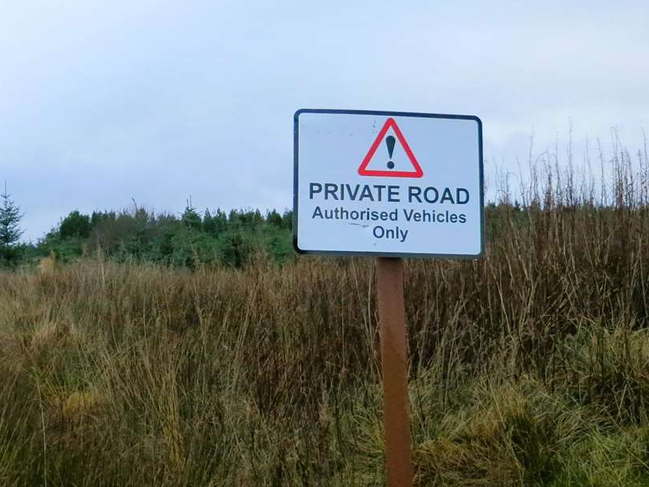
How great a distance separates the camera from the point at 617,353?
269 inches

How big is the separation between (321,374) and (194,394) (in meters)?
1.11

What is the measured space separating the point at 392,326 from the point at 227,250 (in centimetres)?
1120

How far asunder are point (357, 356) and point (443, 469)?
5.82ft

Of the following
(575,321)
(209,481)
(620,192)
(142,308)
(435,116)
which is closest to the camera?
(435,116)

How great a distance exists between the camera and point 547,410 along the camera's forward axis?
21.4ft

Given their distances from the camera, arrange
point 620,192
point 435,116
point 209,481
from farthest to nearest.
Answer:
point 620,192
point 209,481
point 435,116

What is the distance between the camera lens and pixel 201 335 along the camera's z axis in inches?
319

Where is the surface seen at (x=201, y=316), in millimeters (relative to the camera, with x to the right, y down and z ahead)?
(-1157, 684, 8871)

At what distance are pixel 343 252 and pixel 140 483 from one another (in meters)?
2.71

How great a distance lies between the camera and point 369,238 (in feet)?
13.0

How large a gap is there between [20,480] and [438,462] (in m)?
2.85

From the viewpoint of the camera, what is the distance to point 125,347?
8.67 metres

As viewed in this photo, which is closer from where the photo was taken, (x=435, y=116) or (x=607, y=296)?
(x=435, y=116)

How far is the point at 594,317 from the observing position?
7535 millimetres

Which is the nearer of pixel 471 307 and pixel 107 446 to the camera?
pixel 107 446

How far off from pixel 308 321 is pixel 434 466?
2.30m

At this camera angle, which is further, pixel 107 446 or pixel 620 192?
pixel 620 192

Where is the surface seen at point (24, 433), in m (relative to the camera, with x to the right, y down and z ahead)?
(-2.29, 1.46, 6.96)

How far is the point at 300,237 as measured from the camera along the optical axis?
3.86 meters

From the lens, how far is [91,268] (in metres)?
13.5

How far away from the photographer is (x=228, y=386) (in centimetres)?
668

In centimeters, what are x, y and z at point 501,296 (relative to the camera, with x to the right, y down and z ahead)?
(133, 42, 750)
